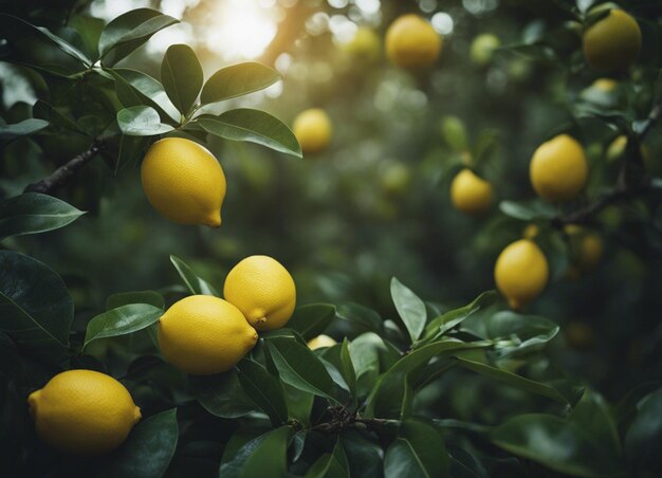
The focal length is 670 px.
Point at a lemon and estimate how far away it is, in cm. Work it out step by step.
Position in the image: (84, 412)
Edge pixels: (29, 406), (140, 417)
Apparent size = √((140 − 29)² + (417 − 406)²) = 112 px
True size ≈ 8.0 cm
Depth = focal length × true size ÷ apparent size = 670 × 8.0 ÷ 112 = 47.9 cm
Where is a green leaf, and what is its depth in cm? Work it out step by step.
Position in the image: (253, 129)
Edge pixels: (200, 116), (298, 142)
Apparent size = √((298 − 200)² + (142 − 116)²) = 101 px
True size ≈ 8.5 cm
Depth = focal length × true size ÷ apparent size = 670 × 8.5 ÷ 101 = 56.4 cm
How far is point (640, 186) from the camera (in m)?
0.752
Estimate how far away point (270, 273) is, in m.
0.536
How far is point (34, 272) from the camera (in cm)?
50.8
